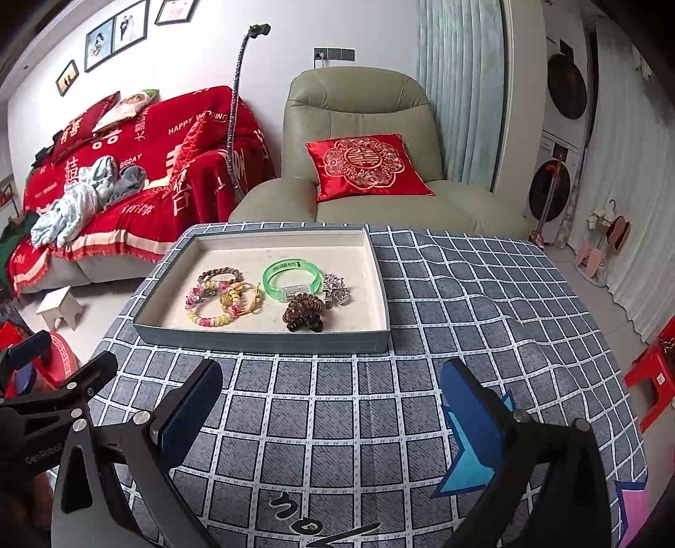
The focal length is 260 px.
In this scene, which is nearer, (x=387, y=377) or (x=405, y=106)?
(x=387, y=377)

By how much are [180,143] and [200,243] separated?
124.5 cm

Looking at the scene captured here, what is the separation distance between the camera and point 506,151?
0.87m

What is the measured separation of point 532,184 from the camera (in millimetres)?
1171

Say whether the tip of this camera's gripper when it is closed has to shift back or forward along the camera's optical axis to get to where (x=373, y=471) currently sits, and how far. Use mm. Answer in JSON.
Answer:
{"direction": "forward", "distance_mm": 38}

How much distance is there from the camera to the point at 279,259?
0.39m

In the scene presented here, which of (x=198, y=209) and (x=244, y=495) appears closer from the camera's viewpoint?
(x=244, y=495)

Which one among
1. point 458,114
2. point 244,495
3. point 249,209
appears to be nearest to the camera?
point 244,495

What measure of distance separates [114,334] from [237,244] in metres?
0.25

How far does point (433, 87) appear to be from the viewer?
42.23 inches

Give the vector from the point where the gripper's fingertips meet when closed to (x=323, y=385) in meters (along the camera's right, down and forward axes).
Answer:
(-0.007, 0.055, 0.103)

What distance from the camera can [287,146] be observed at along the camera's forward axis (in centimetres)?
109.1

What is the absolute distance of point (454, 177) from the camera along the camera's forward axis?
1130 mm

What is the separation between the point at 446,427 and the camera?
0.629 feet

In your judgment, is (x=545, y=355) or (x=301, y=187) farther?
(x=301, y=187)

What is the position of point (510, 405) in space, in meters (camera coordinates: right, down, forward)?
(0.183, 0.119, 0.197)

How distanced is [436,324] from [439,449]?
0.492ft

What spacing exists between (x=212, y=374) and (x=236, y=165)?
1.15m

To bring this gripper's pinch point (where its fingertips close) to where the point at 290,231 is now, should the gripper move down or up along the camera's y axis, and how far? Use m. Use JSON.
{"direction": "up", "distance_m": 0.126}

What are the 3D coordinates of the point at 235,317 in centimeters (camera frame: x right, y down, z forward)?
(-11.3, 3.5, 29.5)

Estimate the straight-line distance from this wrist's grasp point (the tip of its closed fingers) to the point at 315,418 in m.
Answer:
0.11

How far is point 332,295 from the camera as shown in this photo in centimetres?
31.8

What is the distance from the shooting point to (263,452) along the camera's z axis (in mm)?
179

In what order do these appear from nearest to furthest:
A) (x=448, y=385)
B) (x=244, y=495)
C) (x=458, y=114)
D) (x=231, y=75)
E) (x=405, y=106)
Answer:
(x=448, y=385) < (x=244, y=495) < (x=458, y=114) < (x=405, y=106) < (x=231, y=75)

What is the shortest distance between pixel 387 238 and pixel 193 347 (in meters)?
0.35

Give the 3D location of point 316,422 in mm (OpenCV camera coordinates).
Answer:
(-12, 116, 203)

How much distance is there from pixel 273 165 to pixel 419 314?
1536 mm
